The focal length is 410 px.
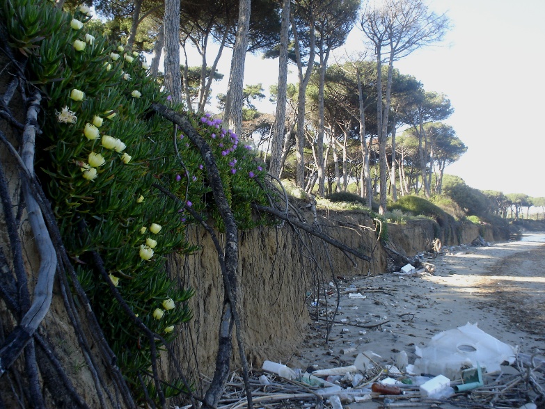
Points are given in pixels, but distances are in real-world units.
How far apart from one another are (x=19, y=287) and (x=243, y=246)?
3.22 metres

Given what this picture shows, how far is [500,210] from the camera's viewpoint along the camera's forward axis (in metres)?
73.6

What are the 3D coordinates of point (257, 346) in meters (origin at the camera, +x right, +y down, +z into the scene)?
(-0.16, 1.56, 4.50)

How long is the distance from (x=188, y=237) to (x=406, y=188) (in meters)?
44.3

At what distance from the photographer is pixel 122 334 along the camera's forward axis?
6.69 ft

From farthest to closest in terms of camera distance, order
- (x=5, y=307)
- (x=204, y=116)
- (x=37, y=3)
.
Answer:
1. (x=204, y=116)
2. (x=37, y=3)
3. (x=5, y=307)

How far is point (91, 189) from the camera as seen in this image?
6.10 feet

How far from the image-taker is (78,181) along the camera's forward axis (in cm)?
180

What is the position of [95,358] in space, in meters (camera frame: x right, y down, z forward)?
(-0.78, 0.68, 1.80)

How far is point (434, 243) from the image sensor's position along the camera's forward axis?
75.0 ft

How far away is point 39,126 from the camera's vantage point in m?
1.85

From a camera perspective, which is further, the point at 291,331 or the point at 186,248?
the point at 291,331

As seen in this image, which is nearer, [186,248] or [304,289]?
[186,248]

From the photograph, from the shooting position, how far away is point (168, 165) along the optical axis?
2.75m

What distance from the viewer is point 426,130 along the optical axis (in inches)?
1655

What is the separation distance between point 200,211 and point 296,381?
186 cm

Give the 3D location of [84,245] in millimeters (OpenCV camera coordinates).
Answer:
(-832, 183, 1812)

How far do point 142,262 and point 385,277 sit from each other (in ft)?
37.4

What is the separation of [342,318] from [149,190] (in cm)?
523

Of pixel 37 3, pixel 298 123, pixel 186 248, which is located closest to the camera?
pixel 37 3

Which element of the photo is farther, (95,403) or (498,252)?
(498,252)

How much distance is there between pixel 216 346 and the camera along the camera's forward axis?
378cm

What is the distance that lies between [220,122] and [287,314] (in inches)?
104
